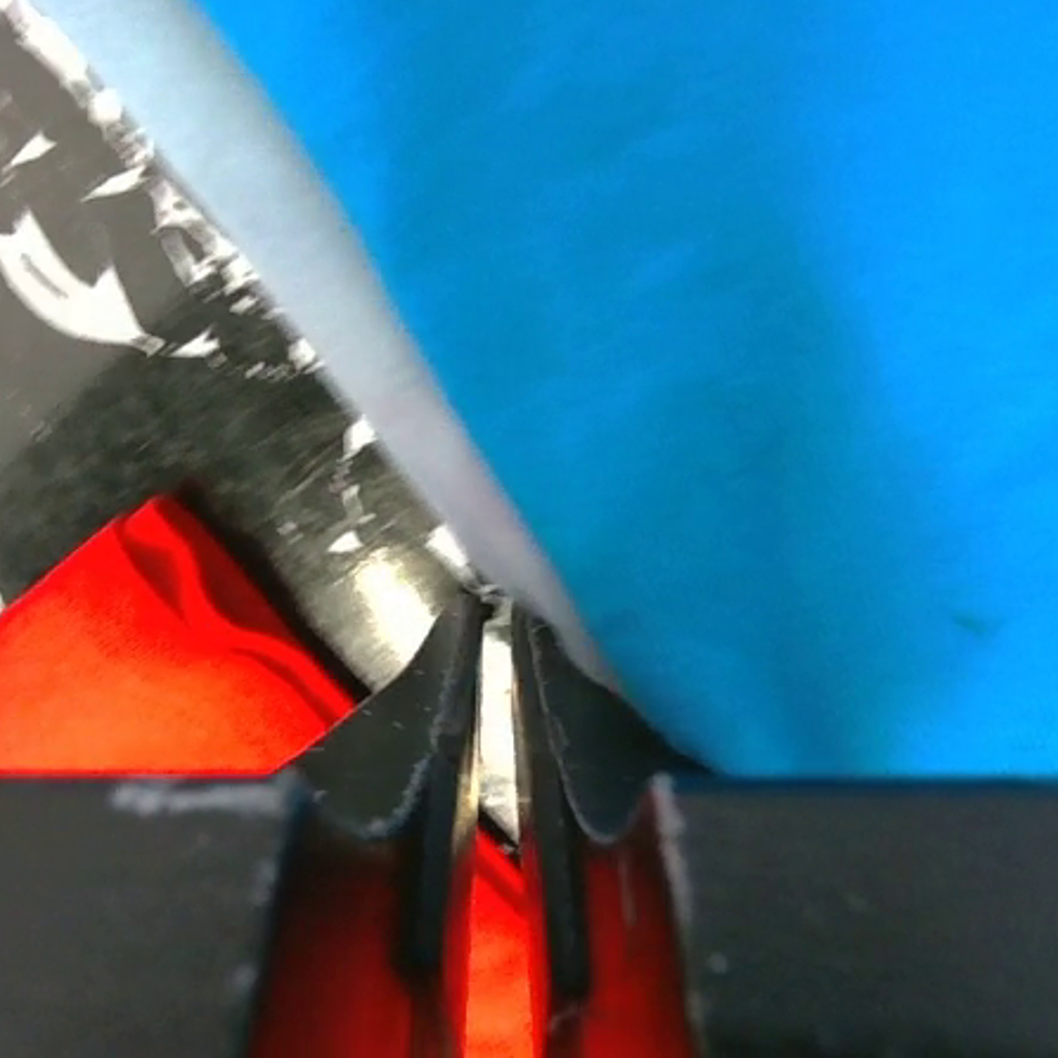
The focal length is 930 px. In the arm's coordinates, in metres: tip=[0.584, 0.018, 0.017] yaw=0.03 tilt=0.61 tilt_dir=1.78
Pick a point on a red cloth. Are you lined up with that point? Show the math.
Red cloth: pixel (93, 680)
Spot straight below the gripper: (493, 620)
Offset right in the image ≈ -0.067 m
Offset up in the image ≈ -0.012 m
Image right, in the arm's axes = (cos(yaw), sin(yaw)) = (cos(0.03), sin(0.03)) = (1.000, 0.030)
Image up, in the arm's axes = (-sin(yaw), cos(yaw)) = (-0.030, 1.000)
Move = offset right × image right + offset up × image up = -0.067 × (1.000, 0.030) + (-0.012) × (-0.030, 1.000) = (-0.067, -0.014) m
New position = tip + move = (0.584, 0.018) + (-0.067, -0.014) = (0.517, 0.004) m
Distance to move = √((-0.067)² + (-0.014)²) = 0.068 m
Lined up (within 0.02 m)? 0.068 ≥ 0.02, so no
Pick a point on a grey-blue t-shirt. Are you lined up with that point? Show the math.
Grey-blue t-shirt: pixel (271, 221)
Spot straight below the gripper: (493, 620)
Offset right in the image ≈ -0.032 m
Offset up in the image ≈ 0.062 m
Image right, in the arm's axes = (cos(yaw), sin(yaw)) = (cos(0.03), sin(0.03)) = (1.000, 0.030)
Image up, in the arm's axes = (-sin(yaw), cos(yaw)) = (-0.030, 1.000)
Move = offset right × image right + offset up × image up = -0.032 × (1.000, 0.030) + 0.062 × (-0.030, 1.000) = (-0.034, 0.061) m
New position = tip + move = (0.584, 0.018) + (-0.034, 0.061) = (0.550, 0.079) m
Distance to move = √((-0.034)² + 0.061²) = 0.070 m
Lined up (within 0.02 m)? 0.070 ≥ 0.02, so no
